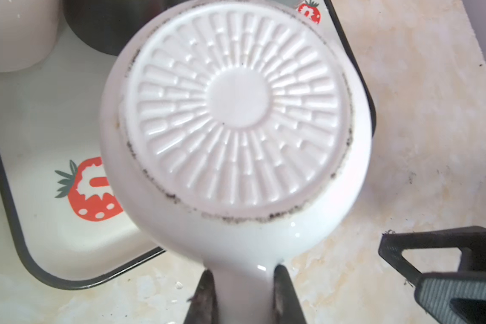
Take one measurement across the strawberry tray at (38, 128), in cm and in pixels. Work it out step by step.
Actual size ~ 16.6 cm
Edges: (40, 63), (101, 283)
Size in pixels = sqrt((101 - 40)**2 + (283 - 63)**2) = 228 px
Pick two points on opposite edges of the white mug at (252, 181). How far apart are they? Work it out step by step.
Actual size ~ 7.5 cm
Edges: (151, 236), (369, 120)
Size in pixels = sqrt((369 - 151)**2 + (236 - 120)**2) = 247 px
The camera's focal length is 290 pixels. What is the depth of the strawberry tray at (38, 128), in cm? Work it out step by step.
Distance = focal length * actual size / size in pixels = 290 * 16.6 / 228 = 21.1 cm
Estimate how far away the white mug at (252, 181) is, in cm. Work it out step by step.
Distance = focal length * actual size / size in pixels = 290 * 7.5 / 247 = 8.8 cm
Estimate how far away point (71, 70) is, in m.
0.24
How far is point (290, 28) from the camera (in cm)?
10.2
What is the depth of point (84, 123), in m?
0.23
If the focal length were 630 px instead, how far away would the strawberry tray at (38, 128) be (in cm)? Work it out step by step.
Distance = focal length * actual size / size in pixels = 630 * 16.6 / 228 = 45.9 cm
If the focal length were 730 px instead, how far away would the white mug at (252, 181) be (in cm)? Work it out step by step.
Distance = focal length * actual size / size in pixels = 730 * 7.5 / 247 = 22.2 cm
